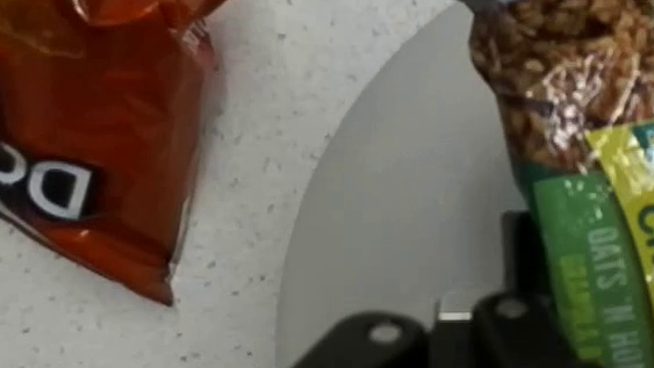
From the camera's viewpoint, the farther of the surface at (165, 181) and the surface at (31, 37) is the surface at (165, 181).
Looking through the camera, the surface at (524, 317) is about 12.0 cm away.
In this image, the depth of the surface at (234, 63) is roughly 28.9 cm.
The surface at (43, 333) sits 32.9 cm from the camera.
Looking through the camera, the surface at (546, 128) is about 14.2 cm away.
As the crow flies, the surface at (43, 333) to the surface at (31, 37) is 13.4 cm.
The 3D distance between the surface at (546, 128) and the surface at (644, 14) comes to 2.6 cm.
